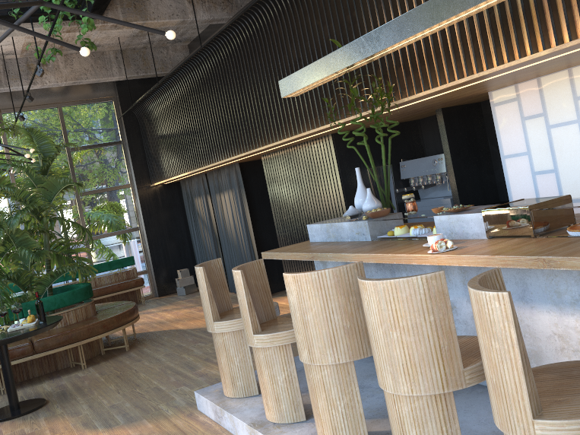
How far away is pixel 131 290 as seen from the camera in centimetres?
1209

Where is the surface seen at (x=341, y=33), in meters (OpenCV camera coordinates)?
(0.45, -1.61, 5.82)

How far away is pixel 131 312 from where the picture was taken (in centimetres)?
842

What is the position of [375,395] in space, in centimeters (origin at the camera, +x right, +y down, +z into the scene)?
(55, 113, 434)

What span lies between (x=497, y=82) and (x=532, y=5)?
1119 mm

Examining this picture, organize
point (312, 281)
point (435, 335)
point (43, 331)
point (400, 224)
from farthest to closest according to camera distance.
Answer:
point (43, 331)
point (400, 224)
point (312, 281)
point (435, 335)

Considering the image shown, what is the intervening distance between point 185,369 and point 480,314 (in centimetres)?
498

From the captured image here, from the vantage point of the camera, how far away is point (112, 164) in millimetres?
12685

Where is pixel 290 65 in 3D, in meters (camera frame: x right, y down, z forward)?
(0.00, -1.55, 6.83)

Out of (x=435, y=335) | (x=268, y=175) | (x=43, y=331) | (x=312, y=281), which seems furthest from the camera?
(x=268, y=175)

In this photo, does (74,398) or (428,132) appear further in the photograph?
(428,132)

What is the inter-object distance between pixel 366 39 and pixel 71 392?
4.57 metres

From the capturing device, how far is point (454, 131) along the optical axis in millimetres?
6728

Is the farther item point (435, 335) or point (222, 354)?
point (222, 354)

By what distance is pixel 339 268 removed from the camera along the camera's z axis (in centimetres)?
341

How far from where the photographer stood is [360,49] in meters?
4.53

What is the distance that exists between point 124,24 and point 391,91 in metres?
2.08

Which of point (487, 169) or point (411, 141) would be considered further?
point (411, 141)

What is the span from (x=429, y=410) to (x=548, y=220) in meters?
1.20

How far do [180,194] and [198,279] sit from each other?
26.7 ft

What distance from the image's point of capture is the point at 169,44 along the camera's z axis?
12.2m

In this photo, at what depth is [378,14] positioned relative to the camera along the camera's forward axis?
5268 mm

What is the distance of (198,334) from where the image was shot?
8360 millimetres
